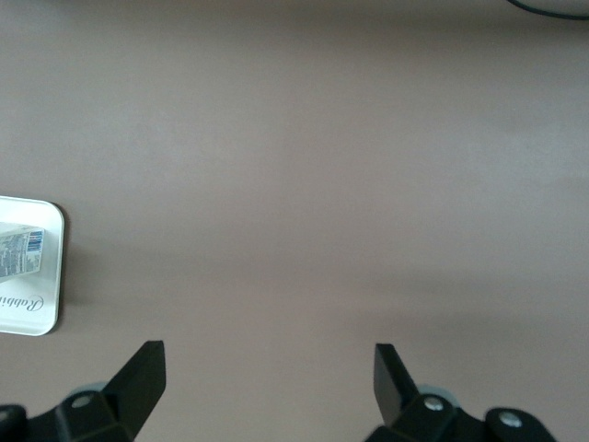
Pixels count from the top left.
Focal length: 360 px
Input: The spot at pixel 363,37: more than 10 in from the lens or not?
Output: yep
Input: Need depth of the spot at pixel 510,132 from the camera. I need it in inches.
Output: 21.6 in
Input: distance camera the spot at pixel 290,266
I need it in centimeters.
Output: 56.8 cm
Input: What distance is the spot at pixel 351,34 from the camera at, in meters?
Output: 0.542 m
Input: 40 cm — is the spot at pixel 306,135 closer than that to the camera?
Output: nope
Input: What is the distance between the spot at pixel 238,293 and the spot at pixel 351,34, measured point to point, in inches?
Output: 17.3 in
